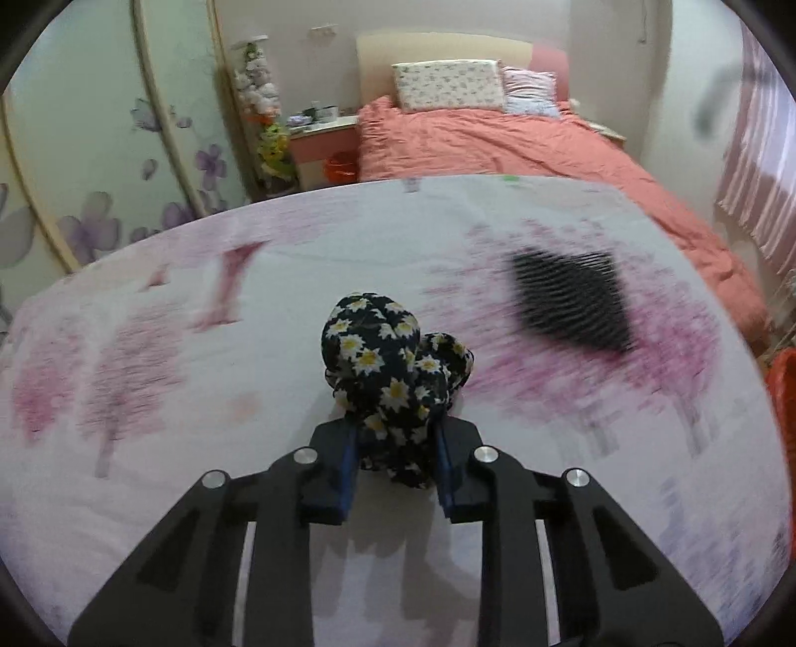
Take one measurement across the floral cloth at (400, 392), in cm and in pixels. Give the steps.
Actual size ~ 4.3 cm
Opposite edges: (325, 363), (446, 410)
Apparent size = sqrt((446 - 325)**2 + (410 - 363)**2) = 130 px
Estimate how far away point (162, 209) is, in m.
0.960
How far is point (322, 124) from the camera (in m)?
1.495
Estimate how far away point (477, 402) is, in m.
0.136
